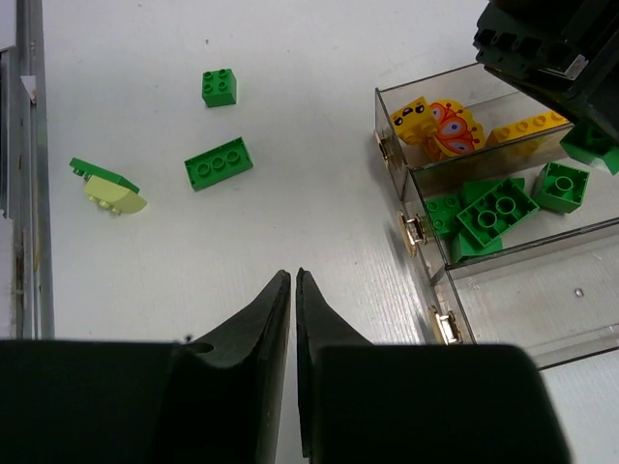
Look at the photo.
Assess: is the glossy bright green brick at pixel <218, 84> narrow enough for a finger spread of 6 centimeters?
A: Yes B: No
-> A
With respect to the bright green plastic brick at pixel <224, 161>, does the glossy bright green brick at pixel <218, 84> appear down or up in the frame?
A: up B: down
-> A
